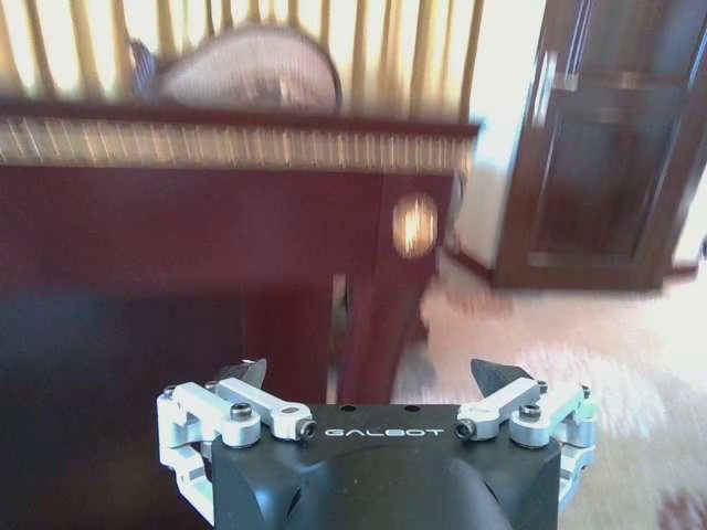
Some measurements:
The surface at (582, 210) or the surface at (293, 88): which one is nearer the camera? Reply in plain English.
Comparing the surface at (582, 210) and the surface at (293, 88), the smaller distance from the camera belongs to the surface at (293, 88).

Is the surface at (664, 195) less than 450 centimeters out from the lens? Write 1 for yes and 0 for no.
1

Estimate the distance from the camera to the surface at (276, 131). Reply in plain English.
In this image, the depth of the surface at (276, 131) is roughly 33 centimeters.

